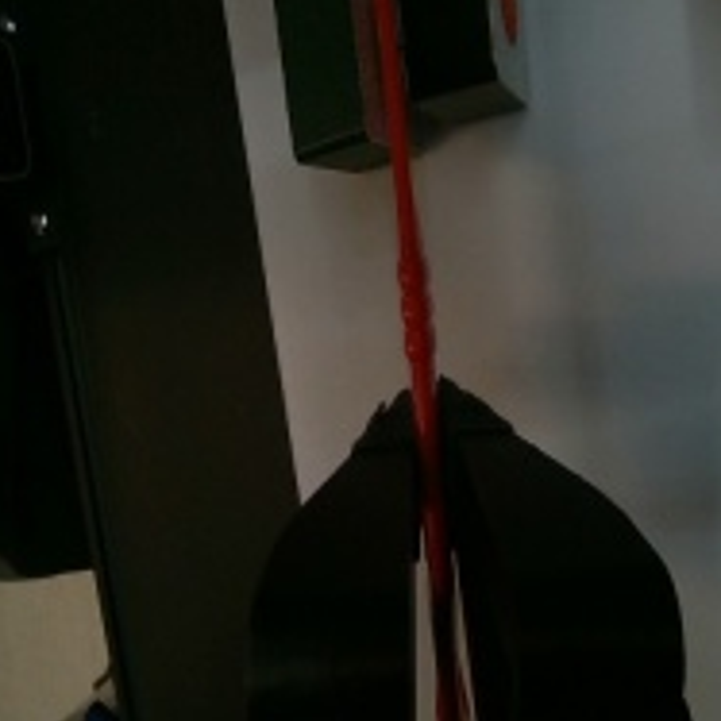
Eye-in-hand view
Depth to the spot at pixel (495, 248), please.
Measured from the camera, the spot at pixel (495, 248) is 16.9 centimeters away.
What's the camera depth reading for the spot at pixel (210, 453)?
The estimated depth of the spot at pixel (210, 453) from the camera is 22.7 centimeters.
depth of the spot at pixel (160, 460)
From where the picture was taken, the spot at pixel (160, 460) is about 24.0 centimeters away.
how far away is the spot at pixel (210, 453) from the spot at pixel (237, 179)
From the spot at pixel (237, 179) to the spot at pixel (210, 453) it is 7.6 centimeters.
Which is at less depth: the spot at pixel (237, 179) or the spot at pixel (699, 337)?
Between the spot at pixel (237, 179) and the spot at pixel (699, 337), the lens is nearest to the spot at pixel (699, 337).
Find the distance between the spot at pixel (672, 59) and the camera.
The distance between the lens and the spot at pixel (672, 59) is 14.4 centimeters.
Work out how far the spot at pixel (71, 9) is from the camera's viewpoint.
From where the picture was taken, the spot at pixel (71, 9) is about 23.0 centimeters away.
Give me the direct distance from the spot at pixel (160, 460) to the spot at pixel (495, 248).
A string stretched from the spot at pixel (160, 460) to the spot at pixel (495, 248) would measure 14.6 centimeters.
